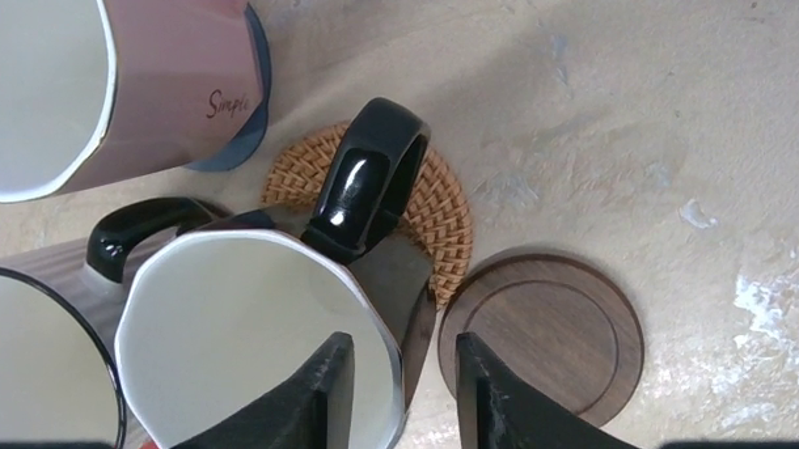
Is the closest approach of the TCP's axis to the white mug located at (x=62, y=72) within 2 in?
no
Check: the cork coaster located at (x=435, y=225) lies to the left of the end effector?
no
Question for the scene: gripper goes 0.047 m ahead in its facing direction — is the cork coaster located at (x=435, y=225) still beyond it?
yes
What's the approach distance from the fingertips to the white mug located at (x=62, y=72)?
10.2 cm or so.
